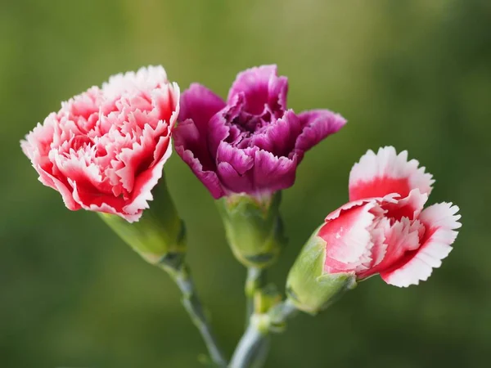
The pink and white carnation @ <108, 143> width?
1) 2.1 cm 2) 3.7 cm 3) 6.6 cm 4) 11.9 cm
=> 2
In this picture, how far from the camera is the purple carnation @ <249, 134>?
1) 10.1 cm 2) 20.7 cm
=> 2
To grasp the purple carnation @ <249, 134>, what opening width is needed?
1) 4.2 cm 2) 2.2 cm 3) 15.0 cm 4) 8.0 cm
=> 1
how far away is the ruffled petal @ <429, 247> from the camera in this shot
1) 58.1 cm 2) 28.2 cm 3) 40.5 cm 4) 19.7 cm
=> 4
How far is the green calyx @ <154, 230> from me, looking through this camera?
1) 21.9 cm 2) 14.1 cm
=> 1
